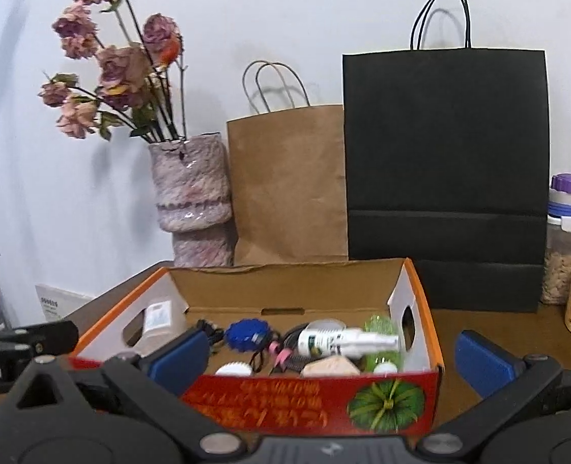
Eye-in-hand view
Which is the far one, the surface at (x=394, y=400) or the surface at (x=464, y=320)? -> The surface at (x=464, y=320)
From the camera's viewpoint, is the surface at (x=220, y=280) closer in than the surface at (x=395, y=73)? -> No
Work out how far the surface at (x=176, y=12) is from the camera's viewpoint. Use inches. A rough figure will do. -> 25 inches
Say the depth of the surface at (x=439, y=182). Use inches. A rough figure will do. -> 17 inches
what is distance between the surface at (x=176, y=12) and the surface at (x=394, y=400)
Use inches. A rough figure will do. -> 29 inches
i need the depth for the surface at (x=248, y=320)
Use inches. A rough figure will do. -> 18 inches
